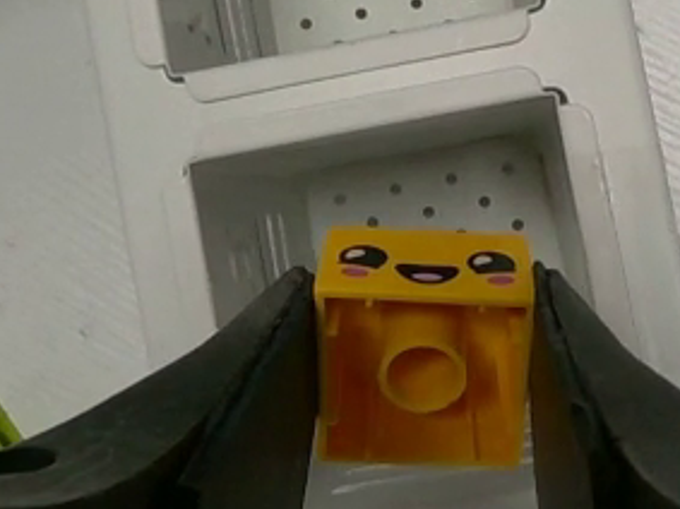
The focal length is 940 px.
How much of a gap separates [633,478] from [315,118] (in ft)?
0.416

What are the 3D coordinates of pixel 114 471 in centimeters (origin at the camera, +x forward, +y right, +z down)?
(7.6, -1.7, 1.6)

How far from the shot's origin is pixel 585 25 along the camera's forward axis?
0.175 meters

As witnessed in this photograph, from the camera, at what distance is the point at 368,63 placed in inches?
7.20

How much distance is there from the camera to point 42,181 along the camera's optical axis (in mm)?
338

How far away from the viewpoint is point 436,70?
0.181 meters

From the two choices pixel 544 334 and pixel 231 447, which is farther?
pixel 544 334

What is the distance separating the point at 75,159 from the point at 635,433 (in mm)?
282

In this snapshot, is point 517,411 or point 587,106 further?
point 587,106

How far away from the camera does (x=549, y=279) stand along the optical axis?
13.7 centimetres

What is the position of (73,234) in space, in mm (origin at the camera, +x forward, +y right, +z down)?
(337, -90, -8)

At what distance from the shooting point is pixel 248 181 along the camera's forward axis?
0.758 feet

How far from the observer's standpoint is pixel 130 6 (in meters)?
0.191

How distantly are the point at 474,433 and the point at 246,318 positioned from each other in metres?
0.040

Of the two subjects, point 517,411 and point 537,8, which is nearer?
point 517,411

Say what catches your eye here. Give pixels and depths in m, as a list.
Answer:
- orange smiley-face brick (419, 366): 0.138 m

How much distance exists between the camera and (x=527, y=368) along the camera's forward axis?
0.137 metres
